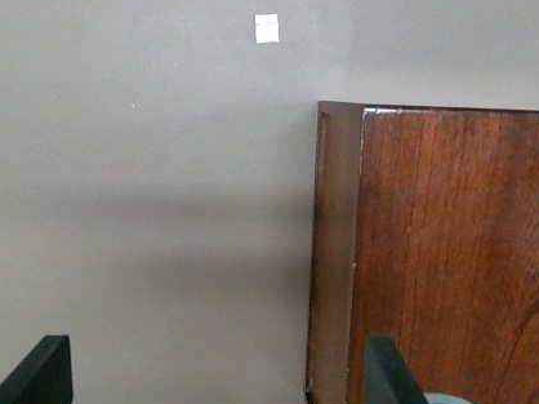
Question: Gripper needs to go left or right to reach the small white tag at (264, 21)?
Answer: right

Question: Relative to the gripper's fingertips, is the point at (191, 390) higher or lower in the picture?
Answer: lower

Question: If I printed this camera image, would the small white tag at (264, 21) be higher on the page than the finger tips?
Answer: yes

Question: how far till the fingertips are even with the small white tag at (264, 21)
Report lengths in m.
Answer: 0.384 m

